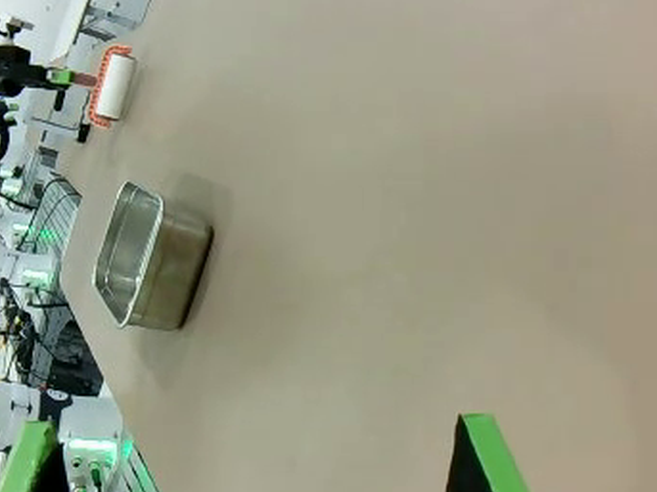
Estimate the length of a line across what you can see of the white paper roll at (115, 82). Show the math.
Real span ≈ 10.0 cm
Opposite edges: (107, 115), (123, 56)
Span in pixels = √((123 − 107)² + (115 − 56)²) = 61 px
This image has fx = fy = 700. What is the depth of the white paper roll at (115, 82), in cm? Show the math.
Distance = focal length × real span / span in pixels = 700 × 10.0 / 61 = 114.8 cm
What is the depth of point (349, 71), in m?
0.49
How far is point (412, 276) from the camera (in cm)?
37.2
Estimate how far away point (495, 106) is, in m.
0.35
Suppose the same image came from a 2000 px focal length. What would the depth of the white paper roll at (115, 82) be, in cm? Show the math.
Distance = focal length × real span / span in pixels = 2000 × 10.0 / 61 = 327.9 cm
